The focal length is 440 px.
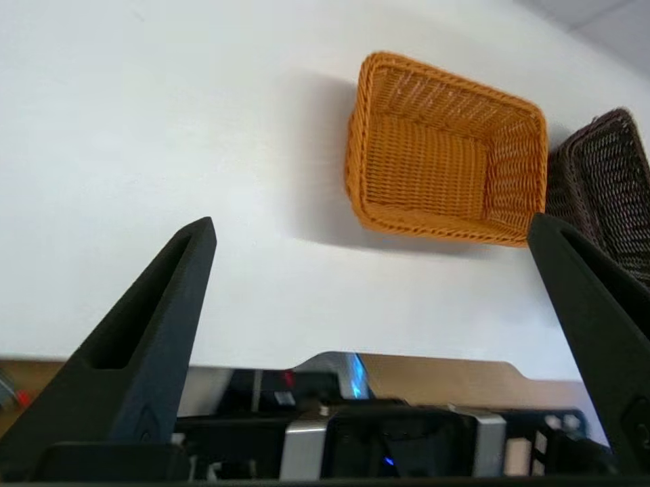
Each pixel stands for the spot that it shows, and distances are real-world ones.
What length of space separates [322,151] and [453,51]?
277 millimetres

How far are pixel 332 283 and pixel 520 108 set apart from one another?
337 mm

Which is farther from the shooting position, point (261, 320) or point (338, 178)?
point (338, 178)

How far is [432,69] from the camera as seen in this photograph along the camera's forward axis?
19.72 inches

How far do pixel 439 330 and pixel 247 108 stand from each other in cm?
38.9

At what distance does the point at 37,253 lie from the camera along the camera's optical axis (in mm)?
412

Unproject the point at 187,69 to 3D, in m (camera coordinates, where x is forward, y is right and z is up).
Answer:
(0.474, -0.146, 0.186)

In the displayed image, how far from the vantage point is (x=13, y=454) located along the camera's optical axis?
6.2 centimetres

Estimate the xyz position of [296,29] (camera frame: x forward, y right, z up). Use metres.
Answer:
(0.530, -0.034, 0.258)

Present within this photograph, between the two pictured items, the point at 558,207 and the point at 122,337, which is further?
the point at 558,207

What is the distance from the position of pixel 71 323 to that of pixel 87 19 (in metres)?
0.294

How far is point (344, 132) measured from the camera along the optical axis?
0.554m

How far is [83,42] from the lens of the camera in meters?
0.433

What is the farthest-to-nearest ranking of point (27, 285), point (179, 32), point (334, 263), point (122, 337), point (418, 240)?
point (418, 240) > point (334, 263) > point (179, 32) > point (27, 285) > point (122, 337)

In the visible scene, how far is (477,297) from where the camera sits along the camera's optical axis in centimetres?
64.3

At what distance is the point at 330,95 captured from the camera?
1.797 feet

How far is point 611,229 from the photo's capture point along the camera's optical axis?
0.700 meters

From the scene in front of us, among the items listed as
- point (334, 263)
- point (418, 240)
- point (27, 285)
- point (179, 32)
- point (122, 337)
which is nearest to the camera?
point (122, 337)

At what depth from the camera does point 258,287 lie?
50.1 cm

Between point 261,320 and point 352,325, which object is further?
point 352,325

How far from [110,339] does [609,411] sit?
4.01 inches

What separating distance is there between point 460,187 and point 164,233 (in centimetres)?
40.4

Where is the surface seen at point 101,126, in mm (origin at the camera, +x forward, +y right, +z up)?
(438, -218, 115)
